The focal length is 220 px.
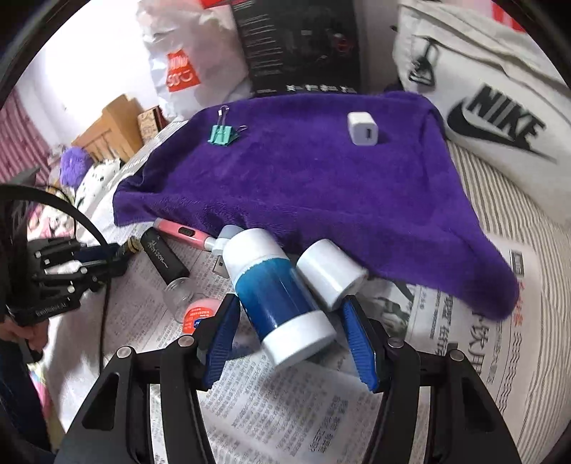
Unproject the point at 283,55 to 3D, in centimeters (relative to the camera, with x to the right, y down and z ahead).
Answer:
(-1.2, -31.7, 27.3)

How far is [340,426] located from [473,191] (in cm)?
22.0

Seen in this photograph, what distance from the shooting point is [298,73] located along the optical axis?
0.296 meters

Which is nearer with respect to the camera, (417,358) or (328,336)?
(417,358)

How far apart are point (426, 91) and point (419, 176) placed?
128 mm

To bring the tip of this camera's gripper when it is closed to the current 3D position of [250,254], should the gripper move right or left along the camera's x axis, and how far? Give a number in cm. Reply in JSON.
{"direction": "left", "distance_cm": 2.2}

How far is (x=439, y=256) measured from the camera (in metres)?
0.098

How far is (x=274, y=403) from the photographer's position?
9.7 centimetres

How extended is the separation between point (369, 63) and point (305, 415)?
0.493 meters

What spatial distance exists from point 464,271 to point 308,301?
90mm

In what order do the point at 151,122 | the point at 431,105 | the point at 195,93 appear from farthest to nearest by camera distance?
the point at 151,122 > the point at 195,93 > the point at 431,105

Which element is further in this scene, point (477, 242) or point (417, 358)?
point (477, 242)

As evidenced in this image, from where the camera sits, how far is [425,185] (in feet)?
0.513

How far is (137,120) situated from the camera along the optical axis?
637mm

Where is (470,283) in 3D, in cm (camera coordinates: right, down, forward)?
(10.5, 2.4, 9.4)

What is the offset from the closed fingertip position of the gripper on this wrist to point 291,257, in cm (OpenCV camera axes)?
(0.0, -2.7, 2.1)

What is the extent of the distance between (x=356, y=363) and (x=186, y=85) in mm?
462

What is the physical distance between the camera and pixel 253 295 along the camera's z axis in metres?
0.104

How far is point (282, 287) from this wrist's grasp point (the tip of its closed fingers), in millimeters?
32

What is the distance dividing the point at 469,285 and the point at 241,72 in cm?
46.7

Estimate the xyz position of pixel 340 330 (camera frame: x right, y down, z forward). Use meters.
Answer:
(0.029, 0.050, 0.116)

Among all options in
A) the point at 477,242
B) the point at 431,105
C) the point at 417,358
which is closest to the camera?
the point at 417,358

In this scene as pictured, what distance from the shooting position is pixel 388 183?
166mm

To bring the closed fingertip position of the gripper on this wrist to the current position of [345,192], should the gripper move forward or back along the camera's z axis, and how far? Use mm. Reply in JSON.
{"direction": "forward", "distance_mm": 40}

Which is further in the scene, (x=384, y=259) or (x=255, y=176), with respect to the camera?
(x=255, y=176)

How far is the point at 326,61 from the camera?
0.855 feet

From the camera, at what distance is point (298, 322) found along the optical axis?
9.1cm
